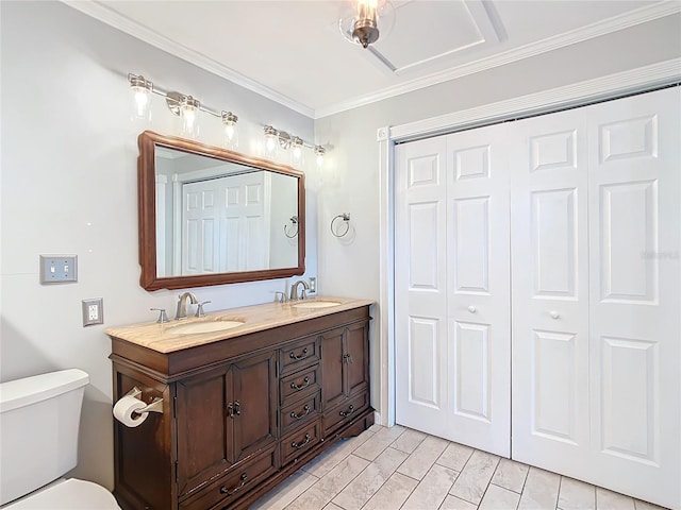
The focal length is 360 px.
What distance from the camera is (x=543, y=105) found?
206cm

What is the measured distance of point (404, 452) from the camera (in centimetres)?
231

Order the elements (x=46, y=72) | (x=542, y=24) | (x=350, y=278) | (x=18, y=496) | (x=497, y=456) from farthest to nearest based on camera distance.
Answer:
(x=350, y=278)
(x=497, y=456)
(x=542, y=24)
(x=46, y=72)
(x=18, y=496)

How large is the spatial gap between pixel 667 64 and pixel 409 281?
1.77m

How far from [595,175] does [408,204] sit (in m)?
1.09

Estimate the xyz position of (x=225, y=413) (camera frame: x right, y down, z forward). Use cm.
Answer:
(-54, 74, 169)

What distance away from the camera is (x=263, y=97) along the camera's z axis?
2.57m

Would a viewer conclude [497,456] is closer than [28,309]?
No

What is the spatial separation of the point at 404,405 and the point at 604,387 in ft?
4.07

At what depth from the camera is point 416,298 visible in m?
2.56

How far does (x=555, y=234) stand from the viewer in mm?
2051

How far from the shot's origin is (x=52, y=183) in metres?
1.60

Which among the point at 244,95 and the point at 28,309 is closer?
the point at 28,309

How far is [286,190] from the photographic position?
2.74m

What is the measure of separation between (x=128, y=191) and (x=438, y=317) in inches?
79.0

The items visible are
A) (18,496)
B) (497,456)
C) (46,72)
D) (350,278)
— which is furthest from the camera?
(350,278)

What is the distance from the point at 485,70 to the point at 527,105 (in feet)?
1.19

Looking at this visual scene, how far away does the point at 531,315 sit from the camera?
83.9 inches

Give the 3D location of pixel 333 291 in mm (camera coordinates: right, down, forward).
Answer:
(-56, 298, 2938)

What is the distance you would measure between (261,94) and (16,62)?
4.44 feet

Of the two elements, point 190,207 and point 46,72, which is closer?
point 46,72

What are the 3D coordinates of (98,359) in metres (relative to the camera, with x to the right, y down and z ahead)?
(-1.16, 0.50, 1.73)

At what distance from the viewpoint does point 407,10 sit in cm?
176
